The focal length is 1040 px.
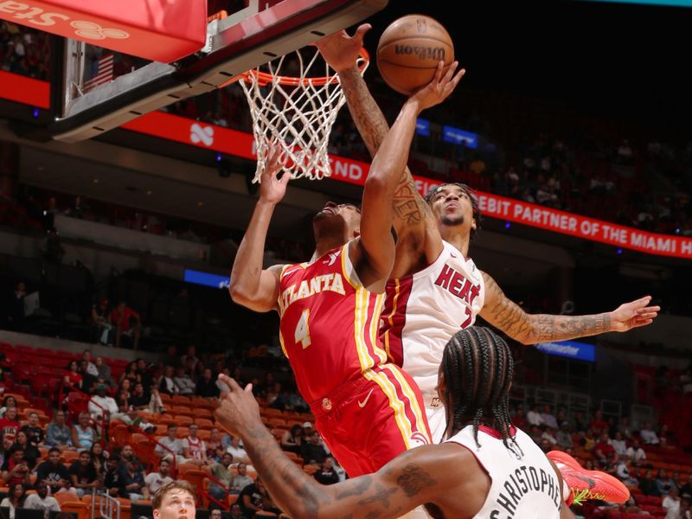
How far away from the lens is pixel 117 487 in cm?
1105

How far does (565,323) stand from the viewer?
553cm

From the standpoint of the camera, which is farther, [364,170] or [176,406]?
[364,170]

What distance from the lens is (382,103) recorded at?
22344 millimetres

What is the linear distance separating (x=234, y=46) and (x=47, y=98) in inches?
523

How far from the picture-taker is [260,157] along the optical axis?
5281 millimetres

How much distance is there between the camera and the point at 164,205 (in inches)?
840

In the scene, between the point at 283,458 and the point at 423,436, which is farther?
the point at 423,436

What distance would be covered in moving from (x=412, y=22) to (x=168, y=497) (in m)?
2.57

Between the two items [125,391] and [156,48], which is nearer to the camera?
[156,48]

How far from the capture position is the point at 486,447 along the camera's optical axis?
8.43 feet

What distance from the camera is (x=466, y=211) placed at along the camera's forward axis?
203 inches

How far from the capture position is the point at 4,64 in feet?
55.0

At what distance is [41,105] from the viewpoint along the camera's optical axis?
16.9 meters

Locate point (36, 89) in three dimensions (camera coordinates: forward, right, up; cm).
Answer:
(1672, -497, 273)

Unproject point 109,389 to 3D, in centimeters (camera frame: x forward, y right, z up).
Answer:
(1415, -322, -177)

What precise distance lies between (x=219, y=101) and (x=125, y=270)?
369 cm

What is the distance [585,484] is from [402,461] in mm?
2565

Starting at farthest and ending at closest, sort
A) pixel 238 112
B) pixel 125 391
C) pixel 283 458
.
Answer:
pixel 238 112 > pixel 125 391 > pixel 283 458

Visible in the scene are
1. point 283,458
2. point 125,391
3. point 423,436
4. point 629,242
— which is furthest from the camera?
point 629,242

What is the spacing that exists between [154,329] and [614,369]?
10.8 metres

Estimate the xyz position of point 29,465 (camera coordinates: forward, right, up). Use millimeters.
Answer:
(10812, -3286, -2144)

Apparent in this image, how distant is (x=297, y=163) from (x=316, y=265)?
150cm
